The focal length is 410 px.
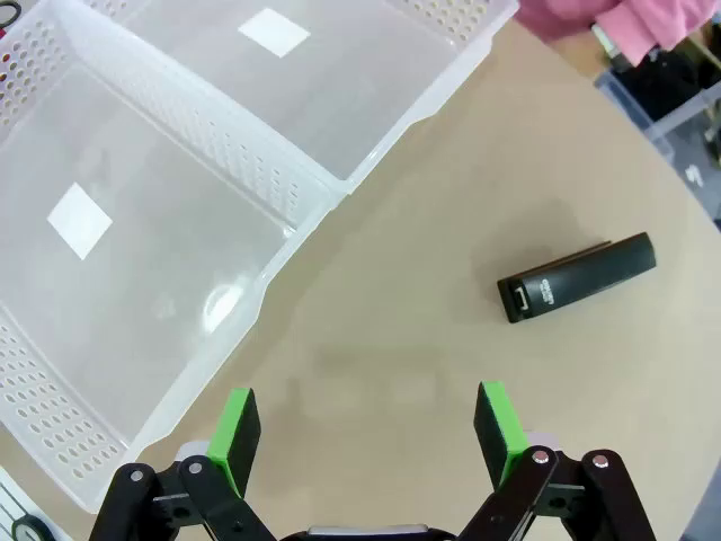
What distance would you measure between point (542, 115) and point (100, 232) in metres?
0.361

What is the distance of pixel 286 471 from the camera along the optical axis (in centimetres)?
24.3

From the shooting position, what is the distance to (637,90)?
4.191 feet

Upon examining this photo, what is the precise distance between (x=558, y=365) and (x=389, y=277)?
147 millimetres

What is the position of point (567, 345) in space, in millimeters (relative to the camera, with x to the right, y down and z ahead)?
(158, 52, 285)

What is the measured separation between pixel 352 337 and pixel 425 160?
137mm

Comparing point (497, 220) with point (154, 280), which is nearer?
point (154, 280)

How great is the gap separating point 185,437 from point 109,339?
82 mm

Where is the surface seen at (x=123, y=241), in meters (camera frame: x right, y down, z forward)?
(-0.161, -0.025, 0.245)

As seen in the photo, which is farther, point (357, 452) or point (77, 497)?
point (357, 452)

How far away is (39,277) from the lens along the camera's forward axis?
0.231 meters

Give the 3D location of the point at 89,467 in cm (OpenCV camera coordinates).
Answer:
(-15.5, 10.8, 18.0)

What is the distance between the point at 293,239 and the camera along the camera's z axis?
19.2 centimetres

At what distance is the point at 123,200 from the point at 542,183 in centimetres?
31.6

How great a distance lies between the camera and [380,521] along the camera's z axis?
0.808 feet

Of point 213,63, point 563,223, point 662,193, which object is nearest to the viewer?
point 213,63

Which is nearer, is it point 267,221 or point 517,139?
point 267,221

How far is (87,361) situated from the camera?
23.0 centimetres

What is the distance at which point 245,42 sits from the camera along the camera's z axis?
0.914 ft

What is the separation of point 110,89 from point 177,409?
0.825 feet

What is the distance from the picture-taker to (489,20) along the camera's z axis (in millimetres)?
264

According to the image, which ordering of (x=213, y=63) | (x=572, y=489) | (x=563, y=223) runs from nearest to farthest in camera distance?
(x=572, y=489) → (x=213, y=63) → (x=563, y=223)

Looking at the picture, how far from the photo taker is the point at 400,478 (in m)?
0.253
